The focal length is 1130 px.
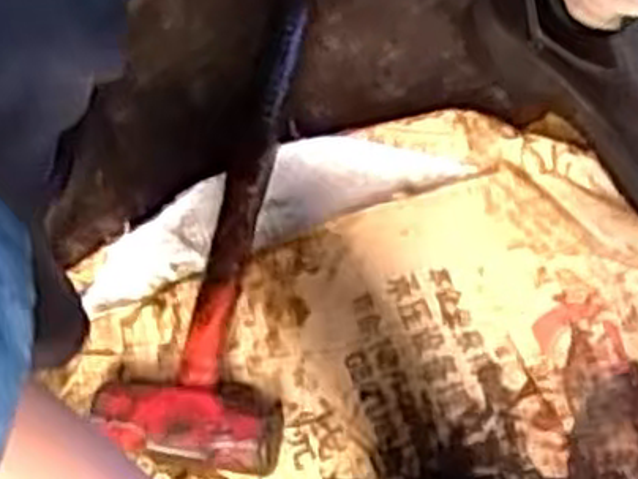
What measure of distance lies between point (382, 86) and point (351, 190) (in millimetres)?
93

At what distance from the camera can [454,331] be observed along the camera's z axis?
2.212ft

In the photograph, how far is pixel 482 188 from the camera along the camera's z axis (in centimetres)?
70.0

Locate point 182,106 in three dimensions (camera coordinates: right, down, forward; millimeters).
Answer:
(-93, -90, 766)

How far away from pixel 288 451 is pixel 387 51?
0.293 meters

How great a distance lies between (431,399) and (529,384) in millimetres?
58

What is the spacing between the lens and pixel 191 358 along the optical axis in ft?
2.182

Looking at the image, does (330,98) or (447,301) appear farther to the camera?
(330,98)

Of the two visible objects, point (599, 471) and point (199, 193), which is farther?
point (199, 193)

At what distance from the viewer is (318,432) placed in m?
0.673

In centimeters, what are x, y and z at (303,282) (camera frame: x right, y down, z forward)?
(-1.0, 2.6, 70.0)

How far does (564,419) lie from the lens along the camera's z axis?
66.7 centimetres

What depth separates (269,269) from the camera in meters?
0.707

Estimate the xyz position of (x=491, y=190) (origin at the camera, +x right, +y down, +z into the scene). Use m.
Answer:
(0.104, -0.030, 0.699)

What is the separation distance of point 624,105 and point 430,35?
155 mm

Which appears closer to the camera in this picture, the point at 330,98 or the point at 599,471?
the point at 599,471

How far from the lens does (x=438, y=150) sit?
722 mm

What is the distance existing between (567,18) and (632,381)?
8.73 inches

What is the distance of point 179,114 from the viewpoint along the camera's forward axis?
2.503 feet

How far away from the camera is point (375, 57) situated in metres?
0.793

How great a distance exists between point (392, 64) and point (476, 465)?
0.289 meters
